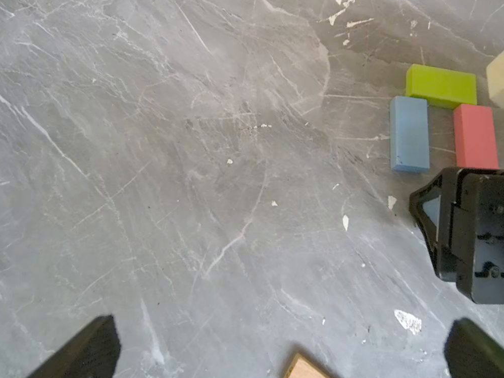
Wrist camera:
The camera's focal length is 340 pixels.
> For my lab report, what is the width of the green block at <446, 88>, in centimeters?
3.3 centimeters
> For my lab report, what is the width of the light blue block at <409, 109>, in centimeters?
3.3 centimeters
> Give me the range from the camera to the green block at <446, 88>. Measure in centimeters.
30.6 centimeters
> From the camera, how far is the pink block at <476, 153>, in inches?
11.3 inches
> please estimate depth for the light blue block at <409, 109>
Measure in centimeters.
29.6 centimeters
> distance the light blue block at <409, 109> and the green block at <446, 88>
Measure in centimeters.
4.3 centimeters
